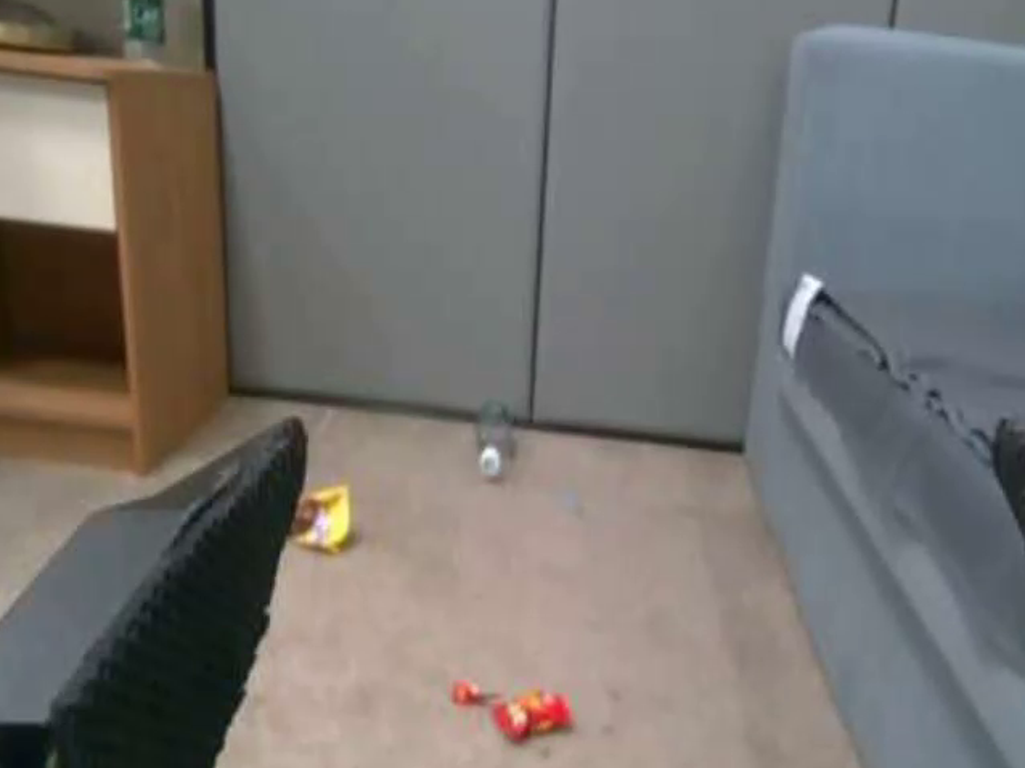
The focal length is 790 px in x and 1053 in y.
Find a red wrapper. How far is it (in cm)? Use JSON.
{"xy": [532, 714], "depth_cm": 82.3}
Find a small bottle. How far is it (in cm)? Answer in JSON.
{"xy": [142, 20], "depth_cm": 121.2}
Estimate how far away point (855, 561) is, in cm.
85.0
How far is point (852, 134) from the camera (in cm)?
122.6
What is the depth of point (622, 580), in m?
1.089
